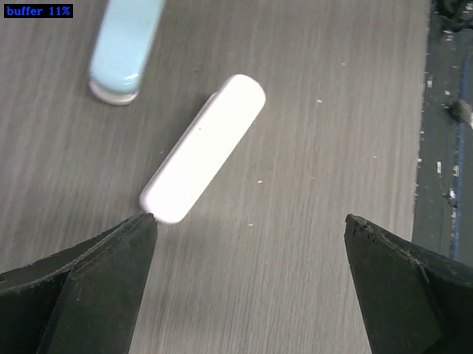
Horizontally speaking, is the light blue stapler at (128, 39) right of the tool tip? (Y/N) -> N
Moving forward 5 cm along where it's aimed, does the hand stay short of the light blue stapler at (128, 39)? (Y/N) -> Y
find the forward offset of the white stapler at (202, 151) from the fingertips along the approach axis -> 5.7 cm
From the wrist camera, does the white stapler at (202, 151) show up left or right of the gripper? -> Left
